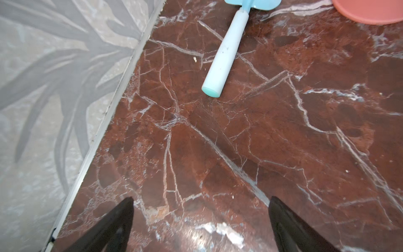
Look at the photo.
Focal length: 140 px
The forward distance from the fingertips along the gripper's axis to the pale blue trowel located at <225, 54> is 12.7cm.
In the gripper's camera frame, the direction toward the pale blue trowel located at <225, 54> is up.
The left-right offset of the pale blue trowel located at <225, 54> with respect to the end effector is 3.2cm right.
